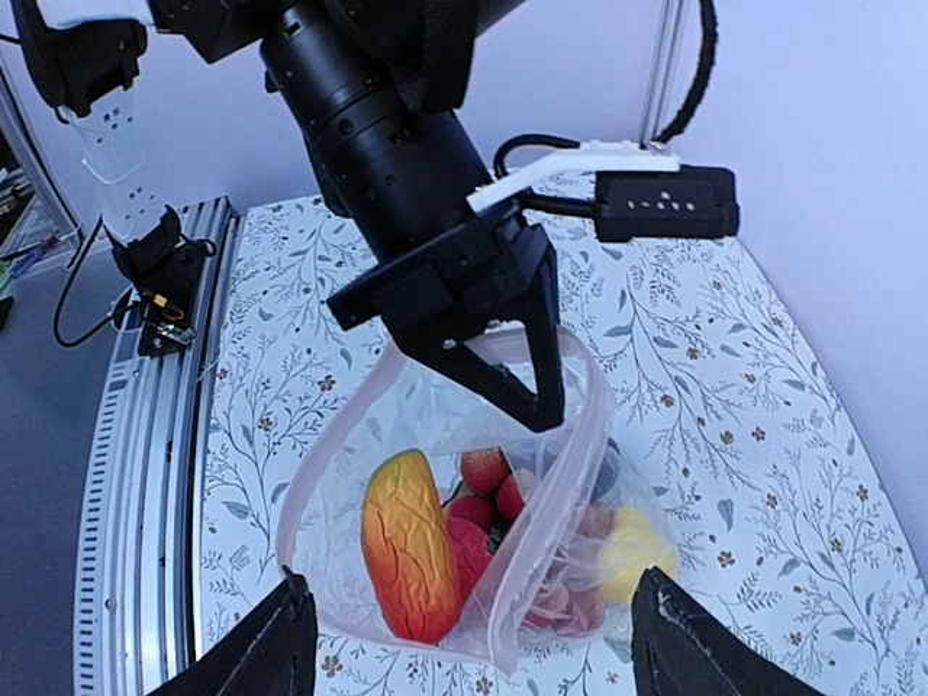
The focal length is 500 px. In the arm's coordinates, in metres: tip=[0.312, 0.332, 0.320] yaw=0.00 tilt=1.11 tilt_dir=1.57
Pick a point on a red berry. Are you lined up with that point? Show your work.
Red berry: at (485, 470)
Where the gripper would land if it went straight down: (475, 655)
Error right in the image ≈ 0.010 m
Error up in the image ≈ 0.127 m
Image right, in the arm's axes = (cos(yaw), sin(yaw)) = (cos(0.00), sin(0.00)) = (1.000, 0.000)
Image up, in the arm's axes = (-sin(yaw), cos(yaw)) = (0.000, 1.000)
Move = error right · image right + error up · image up = 0.010 · (1.000, 0.000) + 0.127 · (0.000, 1.000) = (0.010, 0.127) m
Goal = tip + move = (0.312, 0.332) + (0.010, 0.127) = (0.322, 0.459) m
Length of the move = √(0.010² + 0.127²) = 0.127 m
Lined up (within 0.02 m)? 0.127 ≥ 0.02, so no
